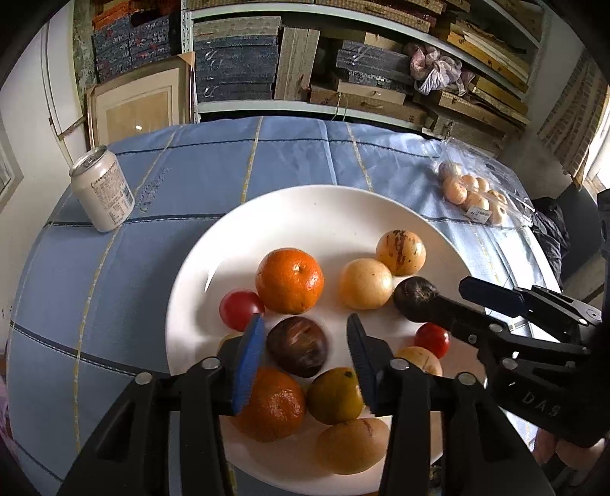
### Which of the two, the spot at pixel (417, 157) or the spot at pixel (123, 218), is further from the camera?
That would be the spot at pixel (417, 157).

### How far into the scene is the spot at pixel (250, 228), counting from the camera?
Close to 0.200 m.

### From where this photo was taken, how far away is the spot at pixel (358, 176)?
The depth is 0.298 m.

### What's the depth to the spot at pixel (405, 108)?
The camera is 0.945 m from the spot at pixel (405, 108).

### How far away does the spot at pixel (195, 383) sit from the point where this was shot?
Approximately 0.064 m.

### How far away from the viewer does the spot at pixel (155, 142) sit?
Its depth is about 0.310 m.

